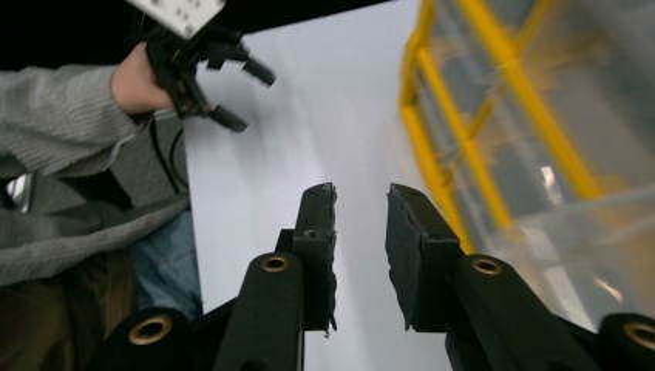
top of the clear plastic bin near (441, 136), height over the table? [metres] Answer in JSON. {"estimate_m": 0.103}
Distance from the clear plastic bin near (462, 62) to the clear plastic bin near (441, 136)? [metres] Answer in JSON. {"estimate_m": 0.082}
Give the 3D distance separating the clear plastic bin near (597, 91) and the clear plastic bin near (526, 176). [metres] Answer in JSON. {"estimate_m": 0.080}
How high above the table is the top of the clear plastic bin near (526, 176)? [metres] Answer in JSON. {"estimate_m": 0.197}
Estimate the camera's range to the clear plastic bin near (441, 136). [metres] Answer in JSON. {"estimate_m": 0.345}
